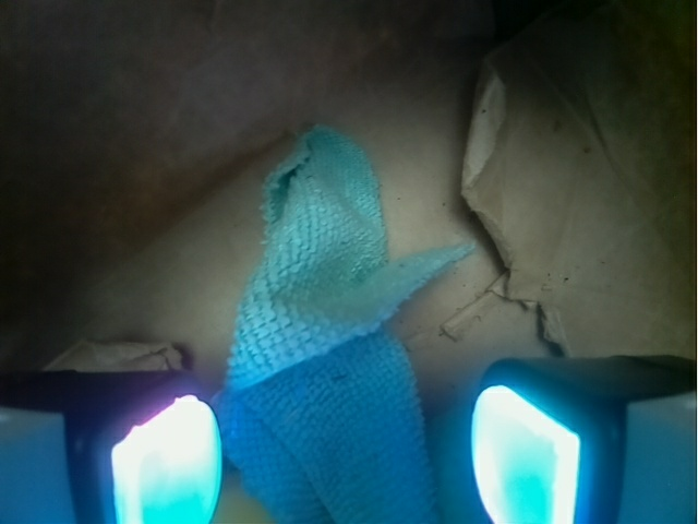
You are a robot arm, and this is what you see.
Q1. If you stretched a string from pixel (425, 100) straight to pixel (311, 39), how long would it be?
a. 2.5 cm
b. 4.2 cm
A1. b.

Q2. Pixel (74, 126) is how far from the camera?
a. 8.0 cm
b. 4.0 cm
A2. a.

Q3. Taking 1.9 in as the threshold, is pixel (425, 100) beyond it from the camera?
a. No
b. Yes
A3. b.

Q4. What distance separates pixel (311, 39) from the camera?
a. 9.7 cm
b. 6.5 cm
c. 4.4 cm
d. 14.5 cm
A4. a.

